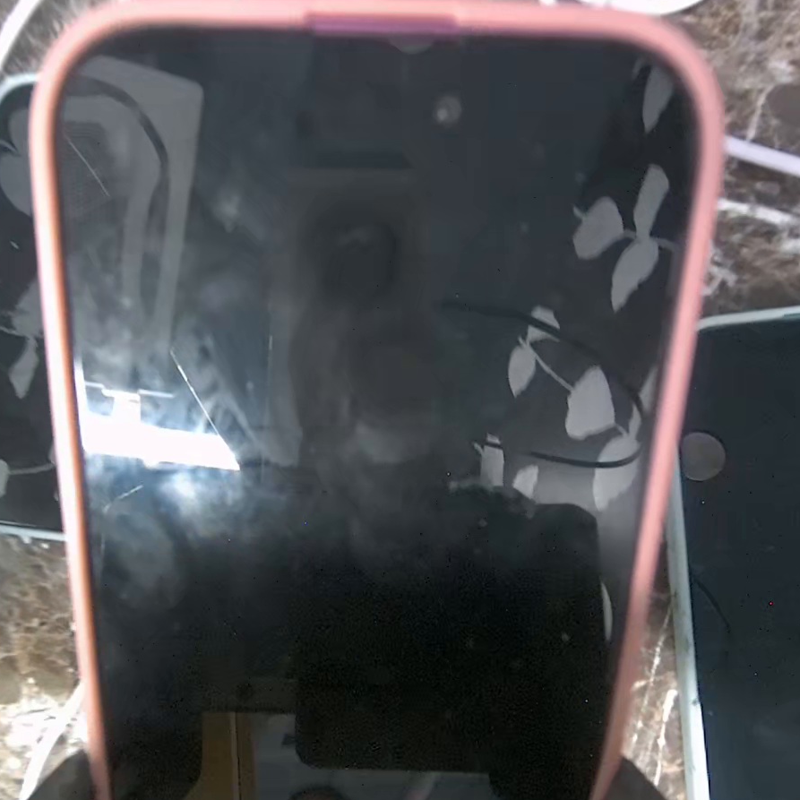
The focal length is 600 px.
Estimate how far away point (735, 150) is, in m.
0.17
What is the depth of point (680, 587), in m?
0.16
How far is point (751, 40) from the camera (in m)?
0.17
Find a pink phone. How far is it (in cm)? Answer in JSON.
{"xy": [408, 147], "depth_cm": 6.7}
